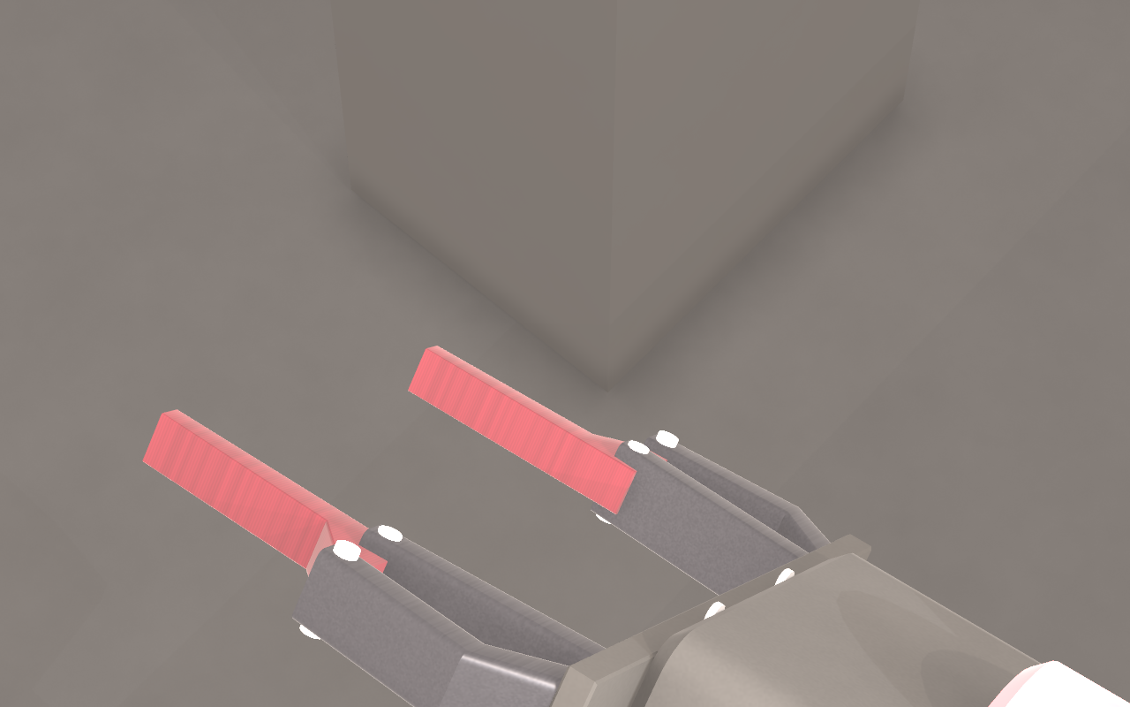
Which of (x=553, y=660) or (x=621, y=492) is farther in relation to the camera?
(x=621, y=492)

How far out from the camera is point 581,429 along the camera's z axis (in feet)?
2.20

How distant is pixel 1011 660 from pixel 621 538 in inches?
46.87

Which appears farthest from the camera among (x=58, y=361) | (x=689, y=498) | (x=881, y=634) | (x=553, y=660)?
(x=58, y=361)

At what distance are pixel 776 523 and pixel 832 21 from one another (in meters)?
1.11

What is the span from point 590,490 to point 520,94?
3.267ft

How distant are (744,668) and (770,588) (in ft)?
0.16

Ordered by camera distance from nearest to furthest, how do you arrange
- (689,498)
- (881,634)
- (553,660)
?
(553,660)
(881,634)
(689,498)

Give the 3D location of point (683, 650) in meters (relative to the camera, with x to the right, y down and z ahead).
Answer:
(0.020, 0.051, 0.558)

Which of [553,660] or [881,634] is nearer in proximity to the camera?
[553,660]

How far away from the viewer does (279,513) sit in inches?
22.69

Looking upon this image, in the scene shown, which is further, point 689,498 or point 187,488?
point 689,498

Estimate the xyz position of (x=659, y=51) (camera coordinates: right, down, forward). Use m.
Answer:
(0.046, -0.146, 1.582)

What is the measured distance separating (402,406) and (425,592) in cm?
127.7

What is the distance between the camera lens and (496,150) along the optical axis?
1.72 metres

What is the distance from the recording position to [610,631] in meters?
1.77

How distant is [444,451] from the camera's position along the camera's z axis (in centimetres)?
182.7

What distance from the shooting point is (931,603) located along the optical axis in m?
0.62

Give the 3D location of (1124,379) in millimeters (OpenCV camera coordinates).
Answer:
(316, 15, 1848)

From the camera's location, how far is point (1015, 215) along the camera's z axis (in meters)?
1.90

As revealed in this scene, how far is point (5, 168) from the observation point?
1.92 metres

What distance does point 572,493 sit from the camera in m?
1.81

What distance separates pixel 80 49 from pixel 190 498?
309 mm
